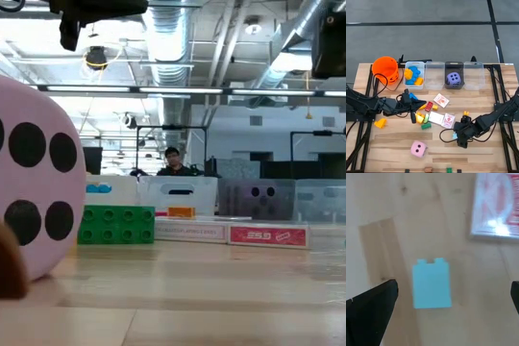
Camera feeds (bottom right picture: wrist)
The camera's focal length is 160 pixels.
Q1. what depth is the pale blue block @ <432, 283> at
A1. ~0.14 m

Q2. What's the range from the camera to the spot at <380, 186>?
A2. ~0.16 m

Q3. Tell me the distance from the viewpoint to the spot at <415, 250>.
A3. ~0.16 m

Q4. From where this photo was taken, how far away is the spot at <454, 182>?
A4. ~0.15 m

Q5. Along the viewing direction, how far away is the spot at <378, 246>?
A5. ~0.16 m

